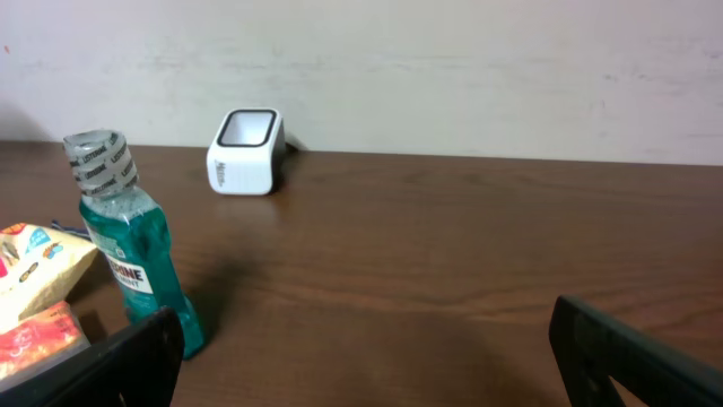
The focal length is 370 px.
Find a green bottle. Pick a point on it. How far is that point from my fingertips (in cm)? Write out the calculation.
Where the fingertips would meet: pixel (357, 336), depth ≈ 9.5 cm
Green bottle: pixel (121, 214), depth ≈ 22.4 cm
Forward = object depth − fingertip depth = 22.4 − 9.5 = 12.9 cm
Right of the fingertips ≈ -14.6 cm
Down from the fingertips ≈ -2.7 cm
Total distance = √(forward² + right² + down²) = √(12.9² + (-14.6)² + (-2.7)²) = 19.7 cm
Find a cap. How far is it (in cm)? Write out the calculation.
Location: (96, 148)
Edge pixels: (90, 131), (112, 193)
Size in the image = √((112 − 90)² + (193 − 131)²) = 66 px
Real size ≈ 4.0 cm
Distance = focal length × real size / size in the image = 370 × 4.0 / 66 = 22.4 cm
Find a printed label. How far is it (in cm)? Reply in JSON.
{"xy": [129, 273], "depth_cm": 24.0}
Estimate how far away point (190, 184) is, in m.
0.529
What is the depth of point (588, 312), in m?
0.082
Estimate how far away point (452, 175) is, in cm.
53.2
